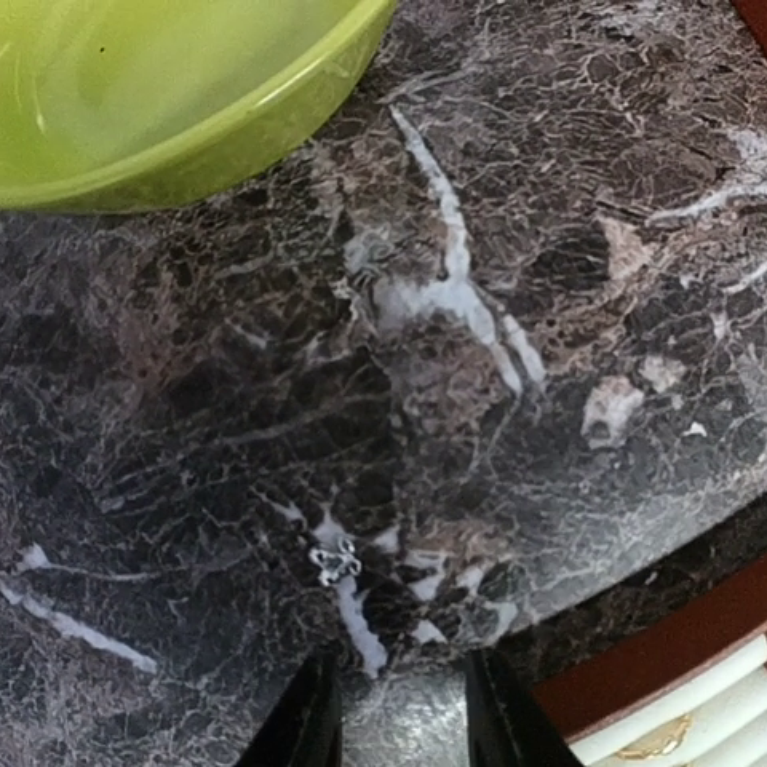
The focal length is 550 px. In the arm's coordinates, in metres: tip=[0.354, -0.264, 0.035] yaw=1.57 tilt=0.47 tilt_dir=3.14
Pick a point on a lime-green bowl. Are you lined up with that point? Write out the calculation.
Lime-green bowl: pixel (39, 104)
Spot straight below the gripper: (404, 635)
Gap right in the picture ~ -0.085 m
Gap up in the picture ~ 0.123 m
Picture right, in the arm's axes = (cos(yaw), sin(yaw)) = (cos(1.57), sin(1.57)) = (0.001, 1.000)
Picture up, in the arm's axes = (-sin(yaw), cos(yaw)) = (-1.000, 0.001)
Move = gap right * picture right + gap up * picture up = -0.085 * (0.001, 1.000) + 0.123 * (-1.000, 0.001) = (-0.123, -0.085) m
New position = tip + move = (0.354, -0.264) + (-0.123, -0.085) = (0.231, -0.349) m
Distance to move = sqrt((-0.123)**2 + (-0.085)**2) = 0.150 m
Lined up (within 0.02 m)? 0.150 >= 0.02, so no
